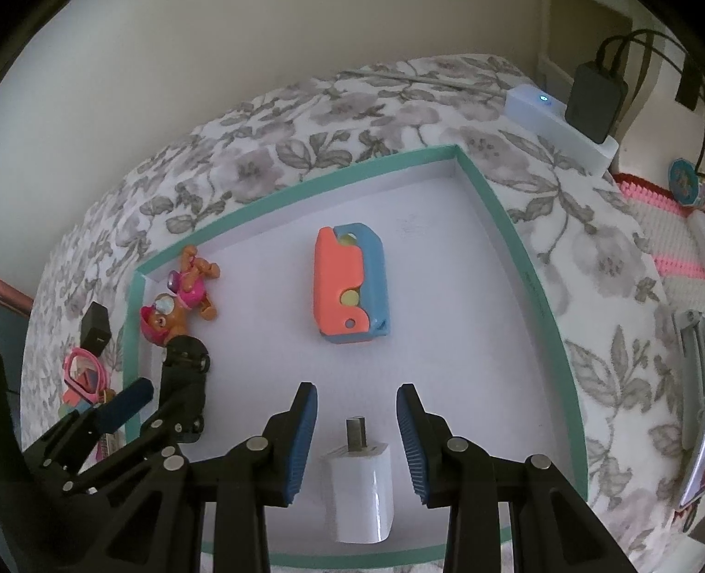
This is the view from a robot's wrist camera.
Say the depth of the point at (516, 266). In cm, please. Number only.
14.3

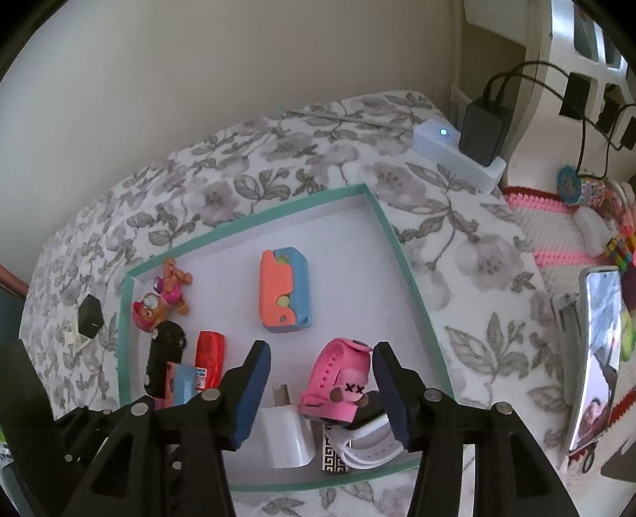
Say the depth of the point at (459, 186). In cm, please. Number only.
24.2

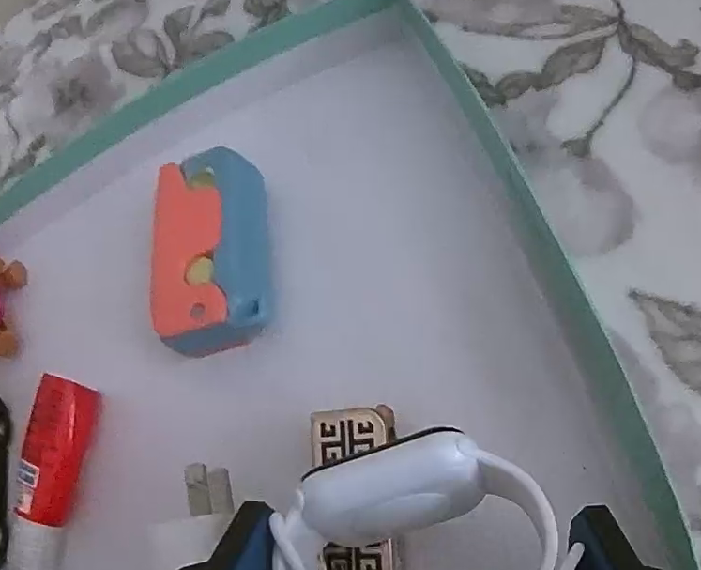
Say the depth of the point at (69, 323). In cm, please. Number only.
21.8

